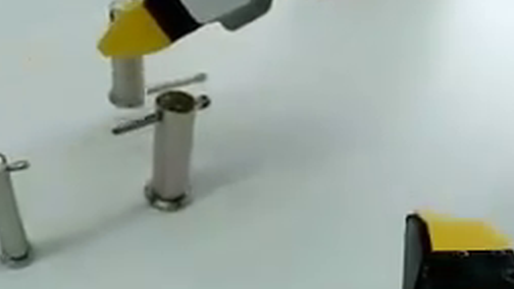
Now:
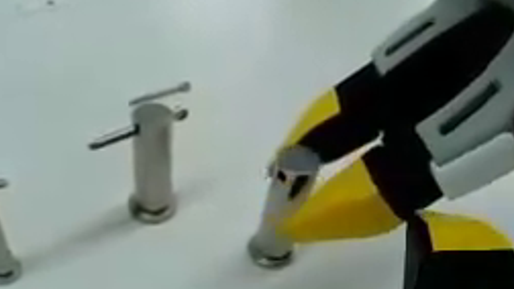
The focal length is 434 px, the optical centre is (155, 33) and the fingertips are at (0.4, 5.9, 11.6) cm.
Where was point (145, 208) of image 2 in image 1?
[162, 196]
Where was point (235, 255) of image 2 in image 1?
[246, 246]
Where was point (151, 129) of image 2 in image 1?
[174, 117]
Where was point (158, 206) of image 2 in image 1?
[174, 195]
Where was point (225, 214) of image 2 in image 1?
[238, 203]
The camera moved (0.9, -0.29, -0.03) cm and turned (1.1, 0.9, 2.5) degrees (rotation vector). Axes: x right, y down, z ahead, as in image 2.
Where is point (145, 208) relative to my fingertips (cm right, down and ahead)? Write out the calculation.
Same point in image 1: (162, 196)
Lens distortion: small
Corrected for the turn = (162, 196) rotated by (-1.1, -0.9, -2.5) degrees = (163, 205)
Disparity in x = 163 − 145 = 18 px
Pixels from centre = 163 − 155 = 8 px
Depth = (focal length × move right − pixels from centre × move ahead) / disparity = (434 × 0.9 − 8 × (-0.03)) / 18 = (390.6 − (-0.24)) / 18 = 390.84 / 18 = 21.7 cm
Right of the camera ≈ -0.5 cm
Down from the camera ≈ 9.3 cm
Offset = (right, down, depth) − fingertips = (-0.5, 9.3, 21.7) − (0.4, 5.9, 11.6) = (-0.9, 3.4, 10.1) cm
Would the fingertips close on that exact spot? no
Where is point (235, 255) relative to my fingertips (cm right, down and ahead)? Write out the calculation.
Same point in image 1: (246, 246)
Lens distortion: too large to triangulate
Depth by eye ≈ 19.6 cm
Right of the camera ≈ 4.0 cm
Down from the camera ≈ 11.3 cm
Offset = (right, down, depth) − fingertips = (4.0, 11.3, 19.6) − (0.4, 5.9, 11.6) = (3.6, 5.4, 8.0) cm
Would the fingertips close on that exact spot? no
